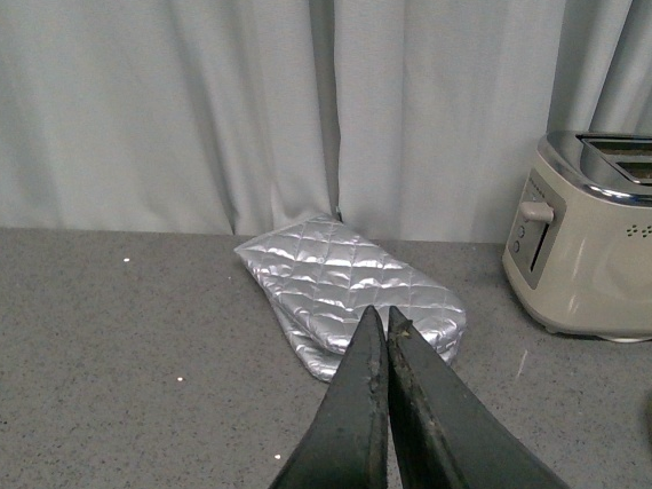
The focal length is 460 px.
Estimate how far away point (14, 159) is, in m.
0.605
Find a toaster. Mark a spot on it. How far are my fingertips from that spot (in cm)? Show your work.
Where the fingertips would meet: at (377, 319), depth ~ 10.2 cm
Toaster: at (599, 259), depth ~ 43.6 cm
Forward = object depth - fingertip depth = 43.6 - 10.2 = 33.4 cm
Right of the fingertips ~ 24.8 cm
Down from the fingertips ~ 0.3 cm
Distance = sqrt(forward**2 + right**2 + down**2) = sqrt(33.4**2 + 24.8**2 + 0.3**2) = 41.6 cm
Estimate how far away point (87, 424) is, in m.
0.395
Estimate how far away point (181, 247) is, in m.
0.632
